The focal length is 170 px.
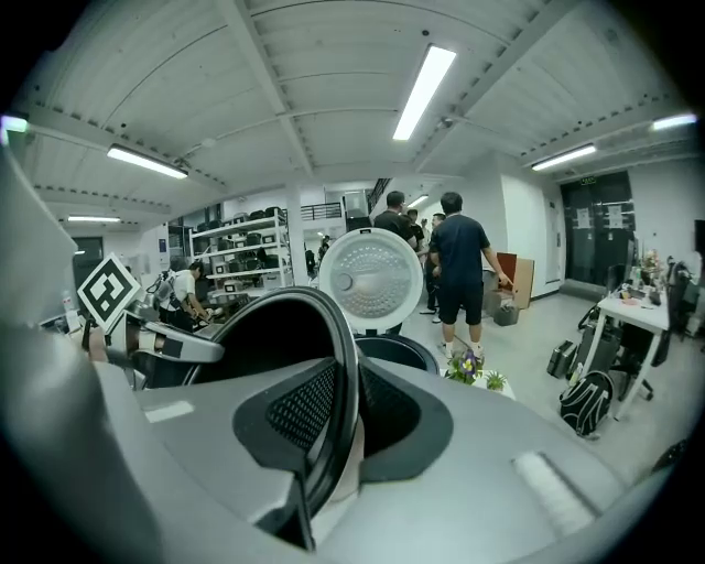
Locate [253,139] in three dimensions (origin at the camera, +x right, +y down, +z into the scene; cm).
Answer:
(-129.7, -187.0, 168.9)

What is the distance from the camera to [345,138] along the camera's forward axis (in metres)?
2.047

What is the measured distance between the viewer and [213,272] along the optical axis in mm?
2828

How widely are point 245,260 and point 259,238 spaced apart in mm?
490

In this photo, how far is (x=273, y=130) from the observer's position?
1.623 m

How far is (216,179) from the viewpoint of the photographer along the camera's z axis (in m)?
2.400

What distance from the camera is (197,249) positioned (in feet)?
8.759

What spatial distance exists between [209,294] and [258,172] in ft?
8.159

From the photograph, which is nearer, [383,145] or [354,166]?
[383,145]

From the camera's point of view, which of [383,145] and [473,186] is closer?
[383,145]

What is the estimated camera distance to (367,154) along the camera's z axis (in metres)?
2.551

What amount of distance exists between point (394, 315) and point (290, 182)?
332.0 cm

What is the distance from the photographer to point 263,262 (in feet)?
8.755

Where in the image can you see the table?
[637,313]

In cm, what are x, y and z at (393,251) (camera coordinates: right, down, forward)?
(11.1, -6.3, 40.8)

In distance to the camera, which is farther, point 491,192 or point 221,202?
point 221,202

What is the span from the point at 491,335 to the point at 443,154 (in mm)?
2986

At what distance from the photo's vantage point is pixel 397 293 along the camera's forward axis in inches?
16.42
